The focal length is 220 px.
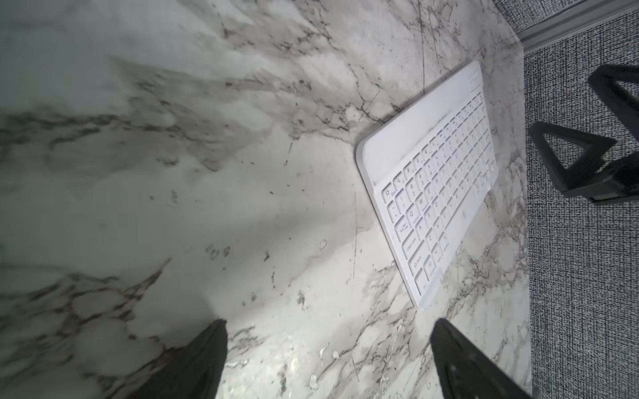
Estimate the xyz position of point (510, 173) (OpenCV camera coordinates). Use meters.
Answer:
(0.306, -0.047, 0.373)

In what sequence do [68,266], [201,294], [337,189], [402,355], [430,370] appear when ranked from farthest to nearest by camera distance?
[430,370] → [402,355] → [337,189] → [201,294] → [68,266]

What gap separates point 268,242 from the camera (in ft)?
0.37

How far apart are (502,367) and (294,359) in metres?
0.40

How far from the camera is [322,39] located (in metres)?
0.14

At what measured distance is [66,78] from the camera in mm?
72

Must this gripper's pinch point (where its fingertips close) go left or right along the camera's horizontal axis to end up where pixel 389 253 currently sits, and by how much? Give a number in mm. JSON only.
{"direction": "right", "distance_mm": 49}

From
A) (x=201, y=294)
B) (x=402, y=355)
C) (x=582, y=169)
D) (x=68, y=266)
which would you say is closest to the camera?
(x=68, y=266)

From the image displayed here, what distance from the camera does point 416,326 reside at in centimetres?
19.7

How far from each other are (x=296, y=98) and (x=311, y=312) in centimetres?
11.4

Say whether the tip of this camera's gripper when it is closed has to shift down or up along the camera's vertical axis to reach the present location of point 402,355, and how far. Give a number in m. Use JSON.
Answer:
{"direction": "down", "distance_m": 0.067}

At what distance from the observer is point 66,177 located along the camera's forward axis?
2.81 inches

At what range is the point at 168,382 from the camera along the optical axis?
0.06m

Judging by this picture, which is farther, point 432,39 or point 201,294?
point 432,39

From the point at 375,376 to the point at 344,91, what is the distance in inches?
7.47

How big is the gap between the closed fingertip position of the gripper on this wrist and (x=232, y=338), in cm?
4.5

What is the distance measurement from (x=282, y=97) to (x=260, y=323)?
0.11 meters

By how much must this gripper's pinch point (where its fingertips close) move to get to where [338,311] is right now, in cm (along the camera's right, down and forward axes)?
(0.8, 1.4, 4.7)

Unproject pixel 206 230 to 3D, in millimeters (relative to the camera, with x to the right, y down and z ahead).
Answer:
(-52, 11, 96)

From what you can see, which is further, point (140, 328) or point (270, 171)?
point (270, 171)

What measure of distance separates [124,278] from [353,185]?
4.77 inches

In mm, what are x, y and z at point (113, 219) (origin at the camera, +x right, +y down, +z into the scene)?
(-75, 5, 78)

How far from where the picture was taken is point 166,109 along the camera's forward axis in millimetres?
88

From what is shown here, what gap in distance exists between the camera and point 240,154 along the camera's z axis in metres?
0.10

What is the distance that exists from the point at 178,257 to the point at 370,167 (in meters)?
0.12

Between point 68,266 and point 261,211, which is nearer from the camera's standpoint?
point 68,266

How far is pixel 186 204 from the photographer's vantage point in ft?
0.30
